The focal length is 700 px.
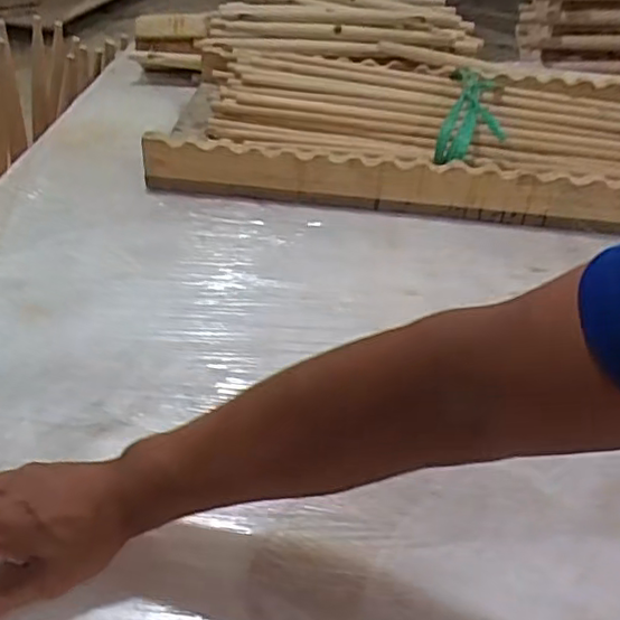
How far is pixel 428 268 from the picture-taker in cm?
79.6

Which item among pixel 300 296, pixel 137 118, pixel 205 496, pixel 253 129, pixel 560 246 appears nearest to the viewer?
pixel 205 496

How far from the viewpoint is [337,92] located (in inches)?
40.04

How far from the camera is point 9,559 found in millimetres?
446

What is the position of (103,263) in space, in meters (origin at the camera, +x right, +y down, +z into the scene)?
(-0.233, -0.053, 0.773)

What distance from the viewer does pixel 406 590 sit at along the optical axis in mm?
492

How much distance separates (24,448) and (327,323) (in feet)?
1.006

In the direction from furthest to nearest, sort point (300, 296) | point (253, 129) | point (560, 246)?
point (253, 129) > point (560, 246) > point (300, 296)

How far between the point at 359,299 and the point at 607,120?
0.479 meters

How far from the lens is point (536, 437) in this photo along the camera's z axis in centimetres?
35.2

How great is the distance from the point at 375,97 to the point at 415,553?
0.694m

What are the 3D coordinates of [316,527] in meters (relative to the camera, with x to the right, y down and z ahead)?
(0.004, 0.163, 0.523)

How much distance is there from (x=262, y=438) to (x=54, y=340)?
0.355 metres

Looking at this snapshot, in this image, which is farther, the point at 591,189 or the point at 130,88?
the point at 130,88

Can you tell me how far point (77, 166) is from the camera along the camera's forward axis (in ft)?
3.193

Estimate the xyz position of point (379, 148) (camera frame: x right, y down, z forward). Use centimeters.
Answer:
(9.2, -21.5, 93.2)

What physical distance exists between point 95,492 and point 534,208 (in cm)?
64.8

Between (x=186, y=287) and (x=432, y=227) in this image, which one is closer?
(x=186, y=287)

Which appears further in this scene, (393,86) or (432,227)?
(393,86)

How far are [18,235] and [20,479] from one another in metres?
0.407

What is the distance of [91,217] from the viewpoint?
0.834 meters

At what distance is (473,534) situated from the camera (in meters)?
0.539

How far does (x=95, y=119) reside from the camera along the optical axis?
1.083m
